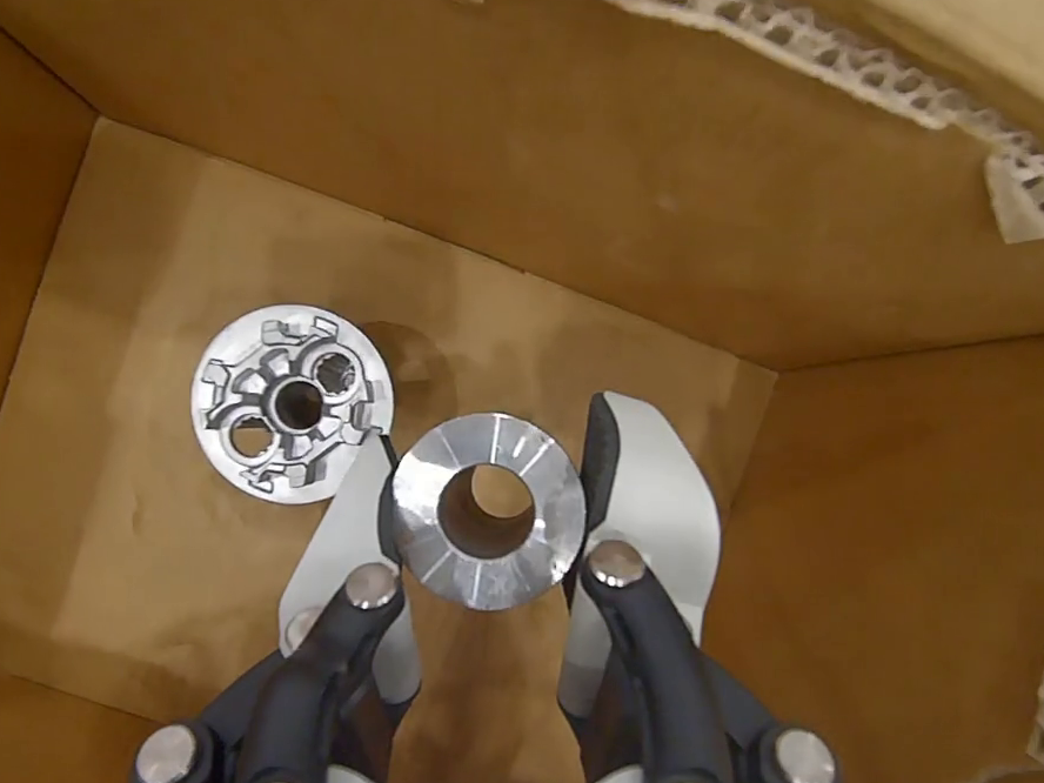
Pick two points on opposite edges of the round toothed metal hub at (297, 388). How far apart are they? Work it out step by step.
Real size ≈ 5.9 cm
Edges: (222, 475), (353, 324)
Apparent size = sqrt((353 - 222)^2 + (475 - 324)^2) = 200 px
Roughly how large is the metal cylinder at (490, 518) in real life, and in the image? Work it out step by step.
Real size ≈ 3.5 cm
Edges: (483, 413), (497, 609)
Apparent size = sqrt((497 - 483)^2 + (609 - 413)^2) = 196 px
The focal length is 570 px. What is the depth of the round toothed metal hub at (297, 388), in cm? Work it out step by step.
Distance = focal length * real size / apparent size = 570 * 5.9 / 200 = 16.8 cm
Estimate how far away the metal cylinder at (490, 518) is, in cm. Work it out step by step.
Distance = focal length * real size / apparent size = 570 * 3.5 / 196 = 10.2 cm
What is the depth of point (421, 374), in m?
0.224
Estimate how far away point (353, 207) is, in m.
0.217
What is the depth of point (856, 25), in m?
0.072
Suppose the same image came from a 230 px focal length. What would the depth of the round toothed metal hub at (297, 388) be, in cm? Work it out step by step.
Distance = focal length * real size / apparent size = 230 * 5.9 / 200 = 6.8 cm
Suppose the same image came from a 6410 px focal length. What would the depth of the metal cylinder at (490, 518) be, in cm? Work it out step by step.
Distance = focal length * real size / apparent size = 6410 * 3.5 / 196 = 114.5 cm
